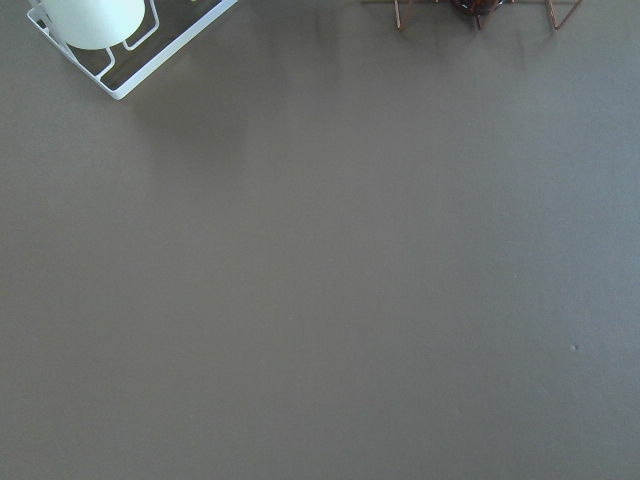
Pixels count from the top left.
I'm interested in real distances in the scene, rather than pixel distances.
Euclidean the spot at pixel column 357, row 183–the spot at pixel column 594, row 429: 30.8cm.
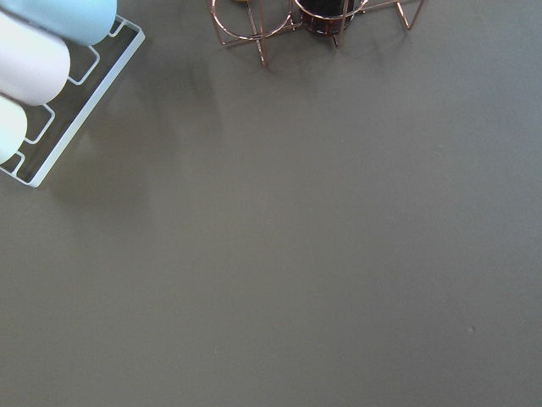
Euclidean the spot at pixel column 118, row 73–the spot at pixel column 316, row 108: 24.1cm.
